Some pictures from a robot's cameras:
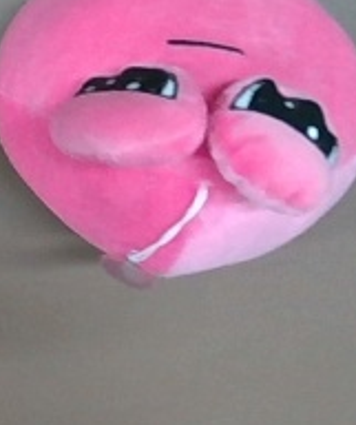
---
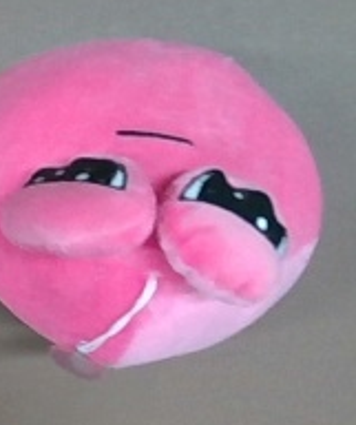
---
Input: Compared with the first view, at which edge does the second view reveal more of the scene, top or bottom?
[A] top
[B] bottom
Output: [A]
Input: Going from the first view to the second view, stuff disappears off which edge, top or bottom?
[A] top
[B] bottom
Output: [B]
